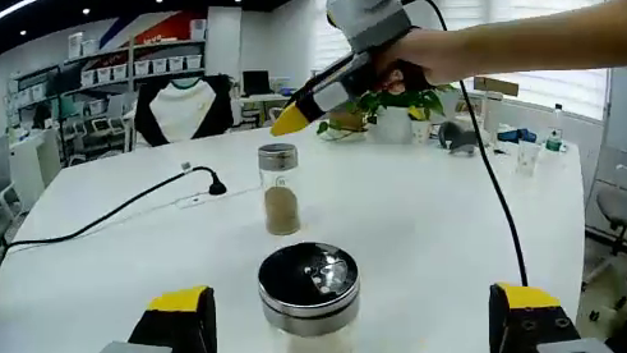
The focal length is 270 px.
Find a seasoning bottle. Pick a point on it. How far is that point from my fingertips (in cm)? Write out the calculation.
Where the fingertips would meet: pixel (350, 274), depth ≈ 12.4 cm
Seasoning bottle: pixel (276, 157), depth ≈ 33.9 cm
Ahead = object depth - fingertip depth = 33.9 - 12.4 = 21.5 cm
Right of the fingertips ≈ -10.0 cm
Down from the fingertips ≈ -6.8 cm
Distance = √(ahead² + right² + down²) = √(21.5² + (-10.0)² + (-6.8)²) = 24.7 cm
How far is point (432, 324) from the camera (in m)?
0.23
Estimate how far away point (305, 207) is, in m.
0.46
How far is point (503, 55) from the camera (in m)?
0.20
